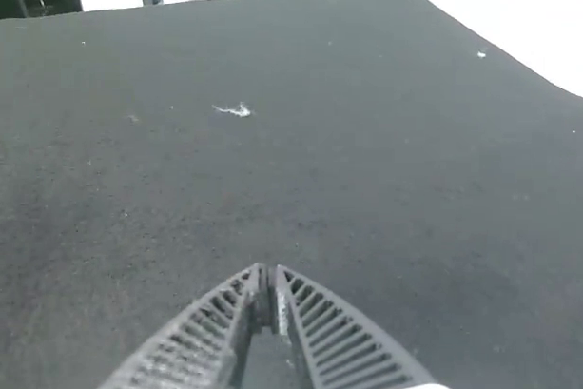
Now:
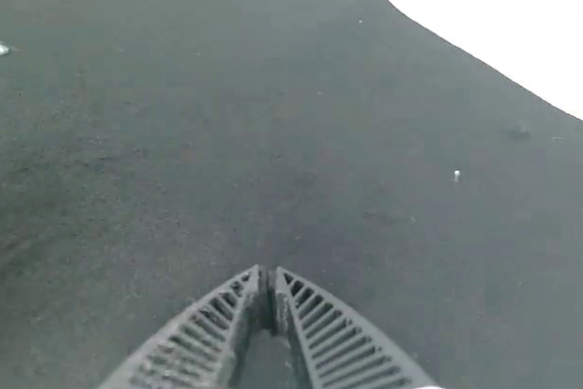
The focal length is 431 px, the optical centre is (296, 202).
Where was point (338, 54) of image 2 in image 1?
[548, 170]
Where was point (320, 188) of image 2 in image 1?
[519, 306]
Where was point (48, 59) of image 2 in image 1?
[281, 127]
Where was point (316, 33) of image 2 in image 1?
[526, 145]
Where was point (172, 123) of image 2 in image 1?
[377, 204]
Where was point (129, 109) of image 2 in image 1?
[341, 184]
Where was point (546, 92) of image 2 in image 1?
out of view
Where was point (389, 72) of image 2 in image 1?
out of view
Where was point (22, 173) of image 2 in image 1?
[247, 221]
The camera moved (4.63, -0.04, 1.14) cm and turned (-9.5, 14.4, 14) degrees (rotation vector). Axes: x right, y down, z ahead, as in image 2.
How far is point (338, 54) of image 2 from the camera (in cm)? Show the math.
Same point in image 1: (548, 170)
Lens distortion: small
With the camera's turn undone = (548, 170) rotated by (9.5, -14.4, -14) degrees = (404, 60)
Shift in x = 404 − 338 = 66 px
Pixels from centre = 404 − 296 = 108 px
Depth = (focal length × move right − pixels from centre × move ahead) / shift = (431 × 4.63 − 108 × 1.14) / 66 = (1995.53 − 123.12) / 66 = 1872.41 / 66 = 28.4 cm
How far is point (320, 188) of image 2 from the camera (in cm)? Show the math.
Same point in image 1: (519, 306)
Lens distortion: small
With the camera's turn undone = (519, 306) rotated by (9.5, -14.4, -14) degrees = (401, 189)
Shift in x = 401 − 320 = 81 px
Pixels from centre = 401 − 296 = 105 px
Depth = (focal length × move right − pixels from centre × move ahead) / shift = (431 × 4.63 − 105 × 1.14) / 81 = (1995.53 − 119.7) / 81 = 1875.83 / 81 = 23.2 cm
